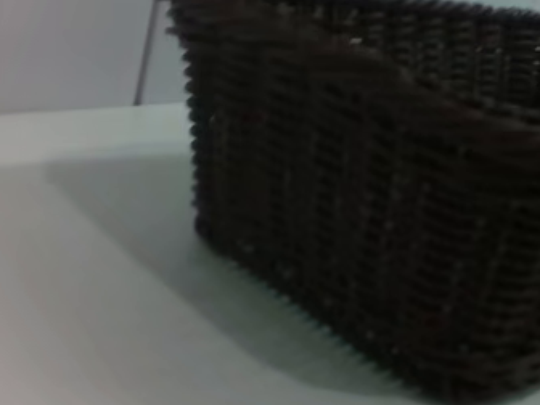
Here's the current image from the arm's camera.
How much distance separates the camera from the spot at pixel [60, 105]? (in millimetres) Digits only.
684
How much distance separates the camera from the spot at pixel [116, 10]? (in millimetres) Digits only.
675
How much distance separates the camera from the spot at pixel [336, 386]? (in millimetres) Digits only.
447
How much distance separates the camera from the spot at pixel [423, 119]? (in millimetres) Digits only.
396
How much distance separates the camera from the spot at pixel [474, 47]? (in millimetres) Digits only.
671
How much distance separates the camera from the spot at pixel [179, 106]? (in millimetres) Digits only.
757
